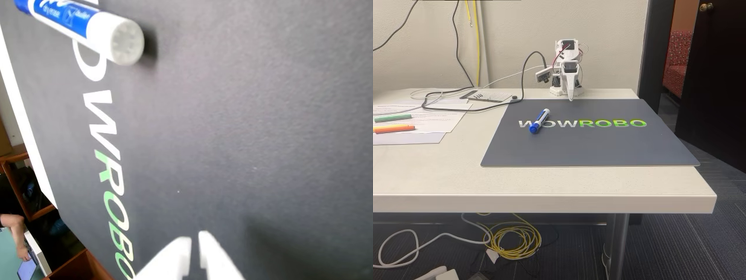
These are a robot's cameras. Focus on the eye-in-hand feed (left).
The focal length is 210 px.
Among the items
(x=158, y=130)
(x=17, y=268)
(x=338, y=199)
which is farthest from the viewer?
(x=17, y=268)

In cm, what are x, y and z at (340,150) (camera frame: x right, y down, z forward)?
(4.4, 0.3, 6.1)

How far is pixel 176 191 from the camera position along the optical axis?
0.384ft

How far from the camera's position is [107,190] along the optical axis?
7.19 inches

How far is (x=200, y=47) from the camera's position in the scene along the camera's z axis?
0.08 meters

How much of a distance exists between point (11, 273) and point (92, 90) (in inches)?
92.58

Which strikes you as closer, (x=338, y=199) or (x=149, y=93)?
(x=338, y=199)

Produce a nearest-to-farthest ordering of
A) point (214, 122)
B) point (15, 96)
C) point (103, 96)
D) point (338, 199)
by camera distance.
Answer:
point (338, 199) < point (214, 122) < point (103, 96) < point (15, 96)

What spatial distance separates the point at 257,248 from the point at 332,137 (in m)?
0.06

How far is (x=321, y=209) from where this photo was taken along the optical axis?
69 mm

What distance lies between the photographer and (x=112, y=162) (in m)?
0.16

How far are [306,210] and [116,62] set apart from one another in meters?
0.09

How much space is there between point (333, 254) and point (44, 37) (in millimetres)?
221

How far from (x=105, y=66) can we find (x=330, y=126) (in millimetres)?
115

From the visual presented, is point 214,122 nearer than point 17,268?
Yes

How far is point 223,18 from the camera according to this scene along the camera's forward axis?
0.229ft

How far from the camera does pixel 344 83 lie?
55 millimetres

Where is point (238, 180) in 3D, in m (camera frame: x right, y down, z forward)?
(0.022, 0.017, 0.087)

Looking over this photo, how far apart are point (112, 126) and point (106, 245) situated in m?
0.17

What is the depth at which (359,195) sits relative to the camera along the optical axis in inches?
2.40

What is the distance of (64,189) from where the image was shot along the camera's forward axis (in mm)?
277

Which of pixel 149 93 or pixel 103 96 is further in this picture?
pixel 103 96

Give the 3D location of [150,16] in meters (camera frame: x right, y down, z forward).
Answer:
(-0.015, -0.052, 0.089)
